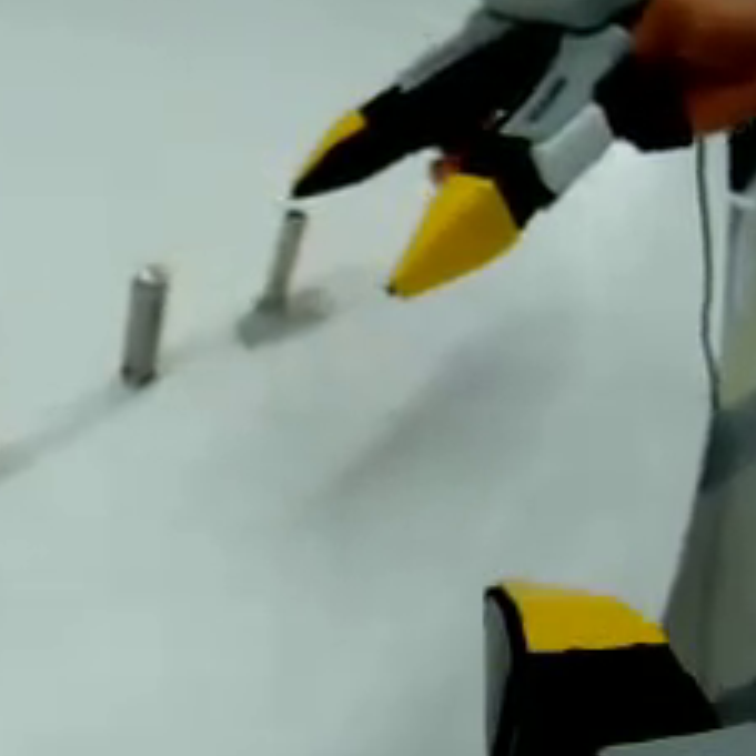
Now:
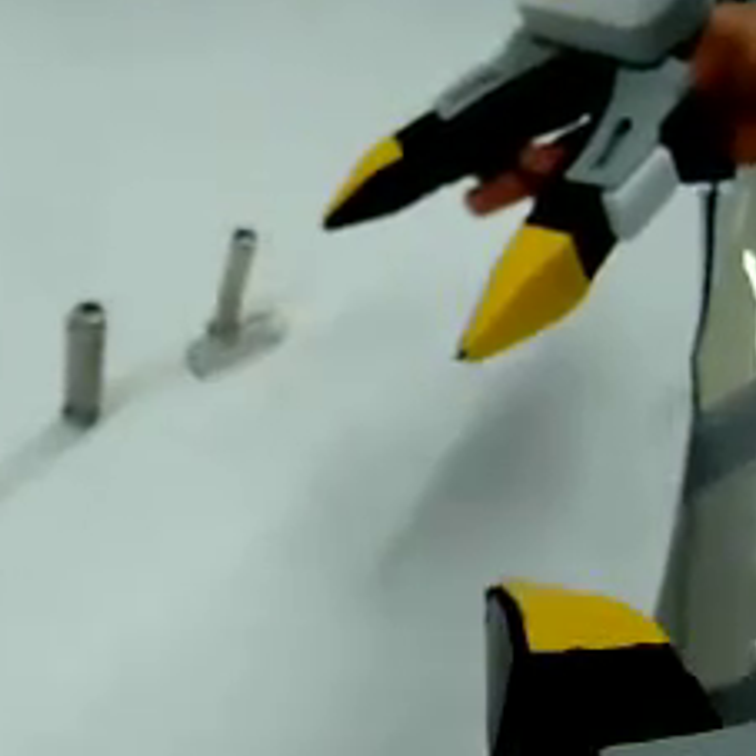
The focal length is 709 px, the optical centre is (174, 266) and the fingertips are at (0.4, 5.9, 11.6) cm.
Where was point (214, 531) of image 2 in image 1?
[261, 489]
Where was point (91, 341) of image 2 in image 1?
[151, 305]
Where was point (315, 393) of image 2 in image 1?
[359, 370]
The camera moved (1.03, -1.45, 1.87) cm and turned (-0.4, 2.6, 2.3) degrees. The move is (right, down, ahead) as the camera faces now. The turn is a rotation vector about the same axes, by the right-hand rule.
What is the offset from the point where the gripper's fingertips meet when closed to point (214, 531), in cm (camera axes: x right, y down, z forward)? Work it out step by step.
Match in image 1: (261, 489)
Lens distortion: too large to triangulate
Estimated depth ≈ 25.4 cm
Right of the camera ≈ 1.5 cm
Down from the camera ≈ 10.0 cm
Offset = (right, down, depth) − fingertips = (1.5, 10.0, 25.4) − (0.4, 5.9, 11.6) = (1.1, 4.1, 13.8) cm
Would closing now pinch that exact spot? no
